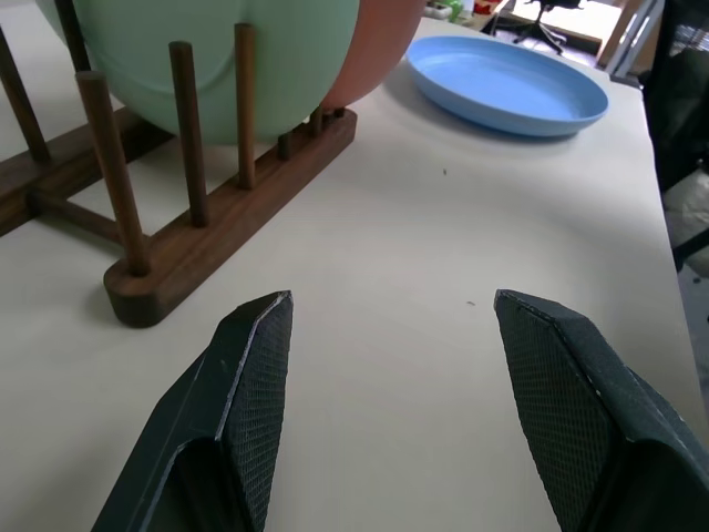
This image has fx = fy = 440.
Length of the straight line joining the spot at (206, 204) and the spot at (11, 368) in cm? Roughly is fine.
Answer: 10 centimeters.
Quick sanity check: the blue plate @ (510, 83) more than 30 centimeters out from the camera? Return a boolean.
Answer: True
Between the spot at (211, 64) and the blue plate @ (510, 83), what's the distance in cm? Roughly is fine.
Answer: 37 centimeters.
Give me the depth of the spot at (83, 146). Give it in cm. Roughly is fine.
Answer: 23 centimeters.
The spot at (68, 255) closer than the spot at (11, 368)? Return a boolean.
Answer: False
